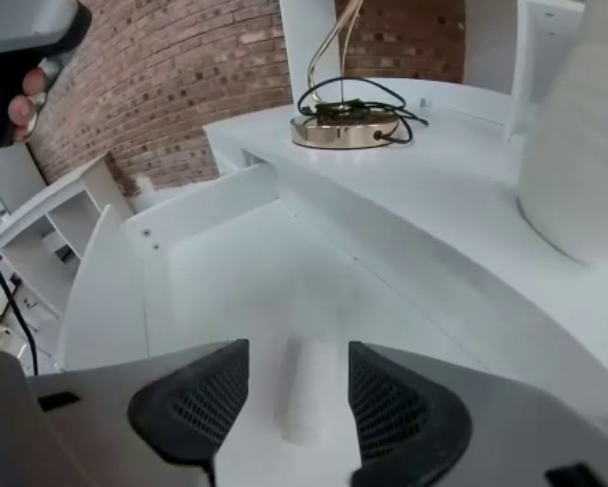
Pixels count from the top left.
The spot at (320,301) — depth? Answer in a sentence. That's 23.0 cm.
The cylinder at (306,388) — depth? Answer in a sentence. That's 16.2 cm.
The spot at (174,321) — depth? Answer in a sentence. That's 22.3 cm.
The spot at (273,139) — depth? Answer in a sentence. That's 30.0 cm.
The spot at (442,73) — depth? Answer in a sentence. That's 72.7 cm.
